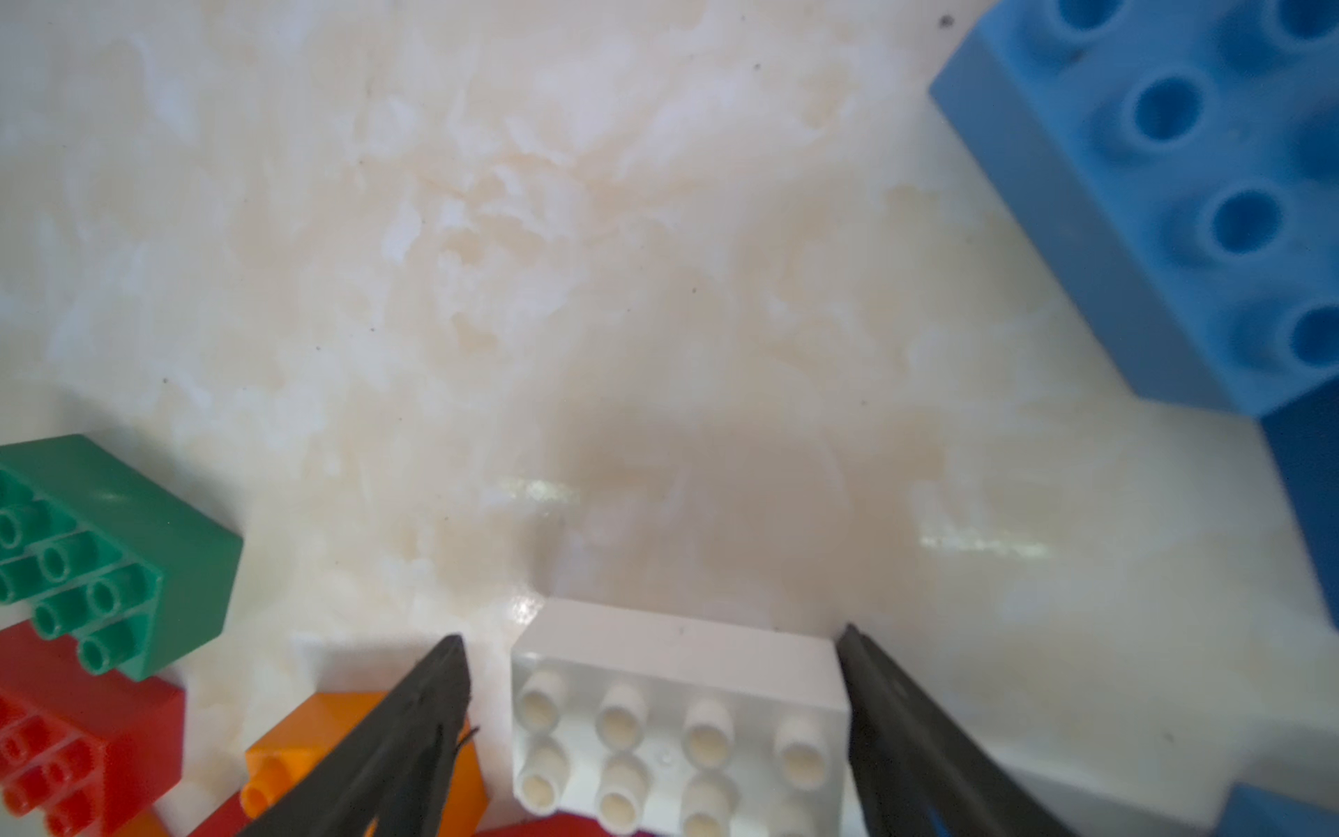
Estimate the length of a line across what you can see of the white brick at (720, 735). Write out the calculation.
Actual size ≈ 6.0 cm
Opposite edges: (513, 706), (846, 754)
Apparent size = √((846 - 513)² + (754 - 706)²) = 336 px
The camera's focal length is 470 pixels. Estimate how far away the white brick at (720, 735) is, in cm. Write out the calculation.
Depth = focal length · actual size / apparent size = 470 · 6.0 / 336 = 8.4 cm
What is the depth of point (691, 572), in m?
0.103
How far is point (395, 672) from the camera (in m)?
0.124
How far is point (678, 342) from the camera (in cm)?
9.8
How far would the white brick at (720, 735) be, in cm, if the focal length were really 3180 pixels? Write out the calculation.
Depth = focal length · actual size / apparent size = 3180 · 6.0 / 336 = 56.8 cm
